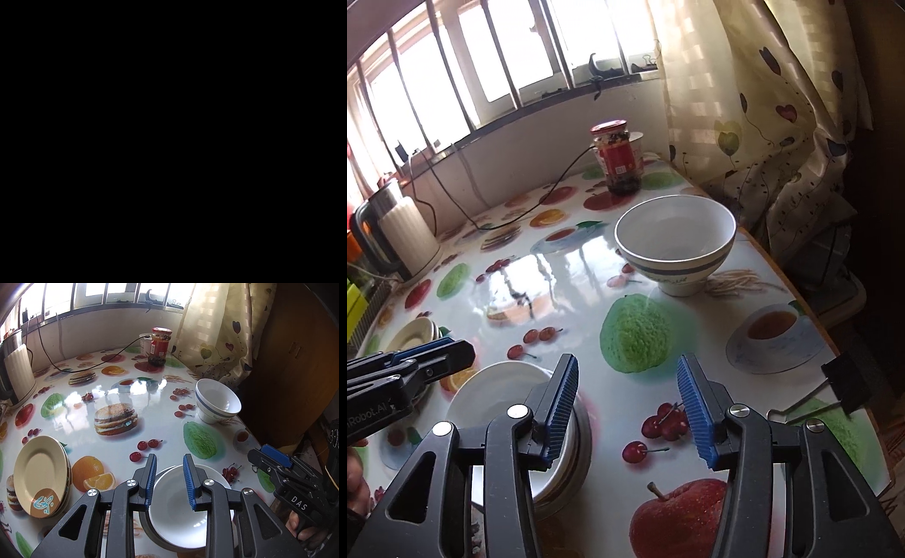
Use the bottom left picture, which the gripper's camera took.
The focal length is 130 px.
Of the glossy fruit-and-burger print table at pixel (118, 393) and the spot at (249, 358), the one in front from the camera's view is the glossy fruit-and-burger print table at pixel (118, 393).
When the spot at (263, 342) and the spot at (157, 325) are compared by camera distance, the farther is the spot at (263, 342).
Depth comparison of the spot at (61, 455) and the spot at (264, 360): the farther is the spot at (264, 360).
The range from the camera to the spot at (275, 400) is 0.676 metres.
